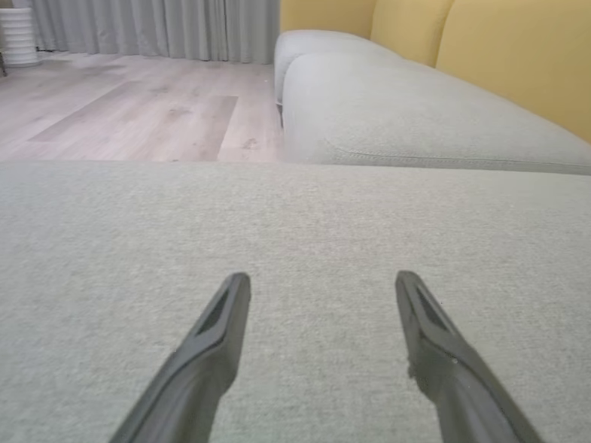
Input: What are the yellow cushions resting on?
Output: The grey sofa seat
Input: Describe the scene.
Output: Two dark gripper fingers reach over a light grey fabric surface, with nothing between them. Behind it are more grey sofa seating and yellow back cushions on the right. A pale wood floor, grey curtains and a white ribbed object are in the background on the left.
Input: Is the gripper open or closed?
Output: The gripper is open.
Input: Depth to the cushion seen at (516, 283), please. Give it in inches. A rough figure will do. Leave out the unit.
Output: 8
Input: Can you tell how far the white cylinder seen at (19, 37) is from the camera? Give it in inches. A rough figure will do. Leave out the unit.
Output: 102
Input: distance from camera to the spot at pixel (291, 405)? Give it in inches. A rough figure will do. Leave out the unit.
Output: 6
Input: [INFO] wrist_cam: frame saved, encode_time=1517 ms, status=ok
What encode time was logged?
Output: The logged encode time was 1517 ms.
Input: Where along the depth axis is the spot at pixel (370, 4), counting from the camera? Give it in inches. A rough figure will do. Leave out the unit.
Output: 95
